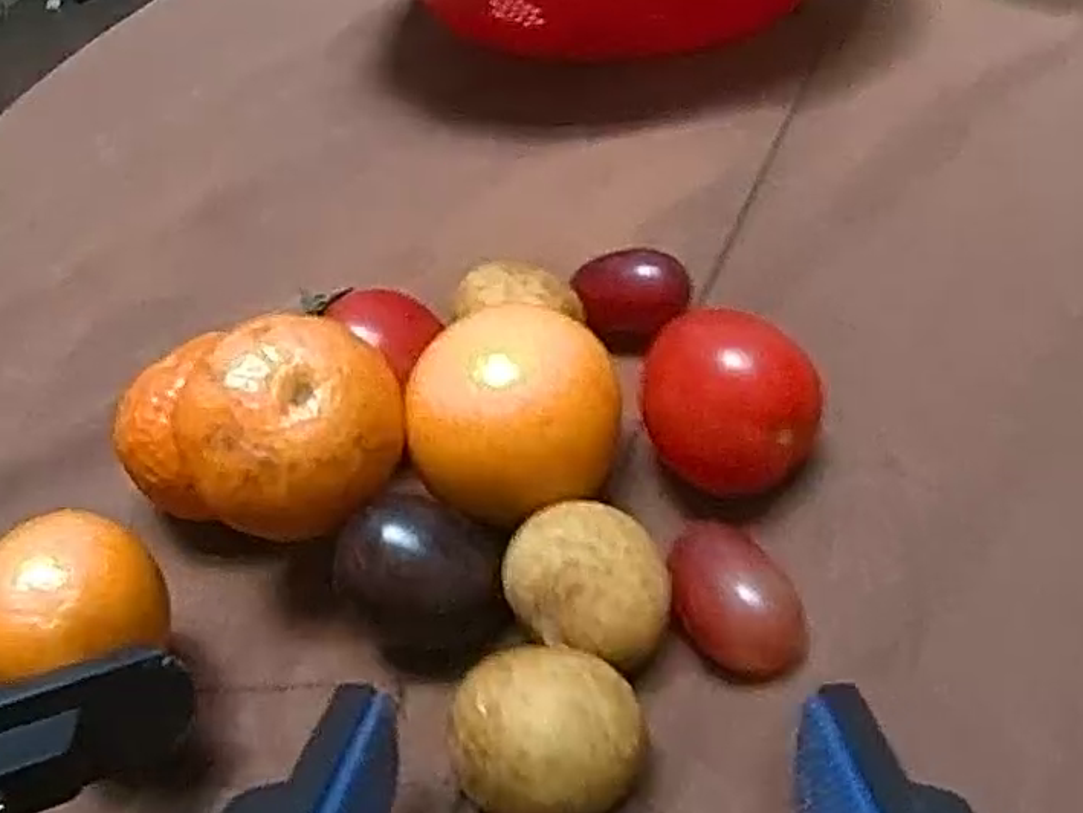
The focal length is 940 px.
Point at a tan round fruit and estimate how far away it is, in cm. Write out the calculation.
Location: (587, 584)
Edges: (505, 550), (671, 608)
Size in the image = sqrt((671 - 505)^2 + (608 - 550)^2) = 176 px
Actual size ≈ 2.7 cm
Distance = focal length * actual size / size in the image = 940 * 2.7 / 176 = 14.4 cm
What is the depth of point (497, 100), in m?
0.28
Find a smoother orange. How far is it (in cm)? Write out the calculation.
Location: (512, 410)
Edges: (407, 419), (621, 410)
Size in the image = sqrt((621 - 407)^2 + (419 - 410)^2) = 214 px
Actual size ≈ 3.5 cm
Distance = focal length * actual size / size in the image = 940 * 3.5 / 214 = 15.4 cm
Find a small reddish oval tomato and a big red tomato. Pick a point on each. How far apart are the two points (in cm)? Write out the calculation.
Small reddish oval tomato: pixel (735, 601), depth ≈ 13.9 cm
Big red tomato: pixel (730, 398), depth ≈ 15.1 cm
Offset in the image plane ≈ 3.2 cm
Depth offset = 15.1 - 13.9 = 1.2 cm
Total distance = sqrt(offset in the image plane^2 + depth offset^2) = sqrt(3.2^2 + 1.2^2) = 3.4 cm
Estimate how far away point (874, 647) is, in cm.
14.4
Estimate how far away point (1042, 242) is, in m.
0.20
